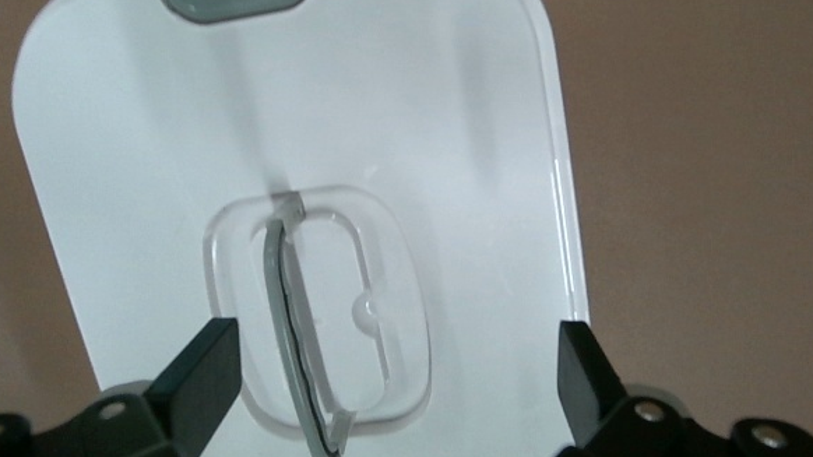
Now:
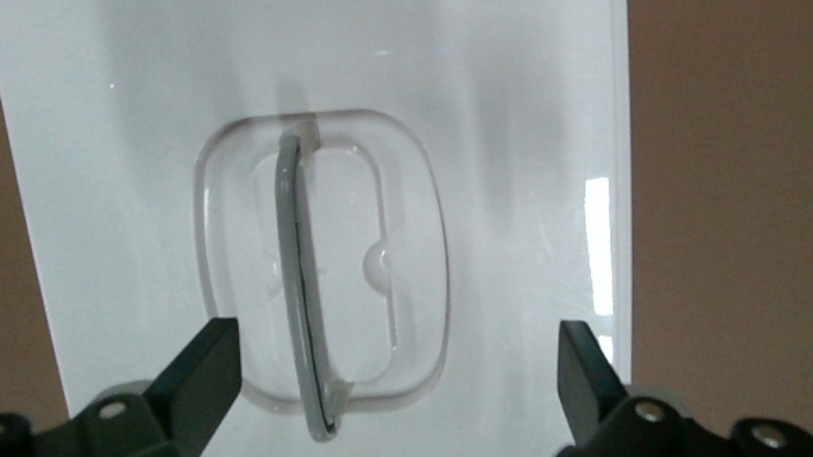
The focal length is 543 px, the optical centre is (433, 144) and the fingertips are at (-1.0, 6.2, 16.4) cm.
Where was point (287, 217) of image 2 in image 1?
[273, 275]
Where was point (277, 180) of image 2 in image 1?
[265, 247]
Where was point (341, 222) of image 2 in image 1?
[330, 279]
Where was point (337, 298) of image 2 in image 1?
[333, 342]
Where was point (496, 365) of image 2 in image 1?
[476, 389]
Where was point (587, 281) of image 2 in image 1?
[546, 317]
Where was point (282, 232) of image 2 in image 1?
[270, 288]
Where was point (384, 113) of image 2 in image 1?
[356, 187]
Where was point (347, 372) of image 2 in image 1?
[348, 403]
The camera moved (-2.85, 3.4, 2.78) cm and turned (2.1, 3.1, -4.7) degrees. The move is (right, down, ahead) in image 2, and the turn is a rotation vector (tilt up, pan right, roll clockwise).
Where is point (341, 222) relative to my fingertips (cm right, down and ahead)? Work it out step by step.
In image 1: (330, 279)
Lens distortion: small
Without the rotation = (330, 279) rotated by (-2.1, -3.1, 4.7) degrees = (286, 292)
Disparity in y = 292 − 222 = 70 px
Pixels from centre = 292 − 144 = 148 px
Depth = (focal length × move down − pixels from centre × move ahead) / disparity = (543 × 3.4 − 148 × 2.78) / 70 = (1846.2 − 411.44) / 70 = 1434.76 / 70 = 20.5 cm
Right of the camera = (x − centre x) × depth / focal length = (341 − 433) × 20.5 / 543 = -3.5 cm
Down from the camera = (y − centre y) × depth / focal length = (222 − 144) × 20.5 / 543 = 2.9 cm
From the fingertips = (right, down, depth) − fingertips = (-3.5, 2.9, 20.5) − (-1.0, 6.2, 16.4) = (-2.5, -3.3, 4.1) cm
Is that point where the fingertips would close? no
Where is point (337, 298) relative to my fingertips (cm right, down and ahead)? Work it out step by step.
In image 1: (333, 342)
Lens distortion: small
Without the rotation = (333, 342) rotated by (-2.1, -3.1, 4.7) degrees = (283, 357)
Disparity in y = 357 − 298 = 59 px
Pixels from centre = 357 − 144 = 213 px
Depth = (focal length × move down − pixels from centre × move ahead) / disparity = (543 × 3.4 − 213 × 2.78) / 59 = (1846.2 − 592.14) / 59 = 1254.06 / 59 = 21.3 cm
Right of the camera = (x − centre x) × depth / focal length = (337 − 433) × 21.3 / 543 = -3.8 cm
Down from the camera = (y − centre y) × depth / focal length = (298 − 144) × 21.3 / 543 = 6.0 cm
From the fingertips = (right, down, depth) − fingertips = (-3.8, 6.0, 21.3) − (-1.0, 6.2, 16.4) = (-2.8, -0.2, 4.9) cm
Is that point where the fingertips would close? no
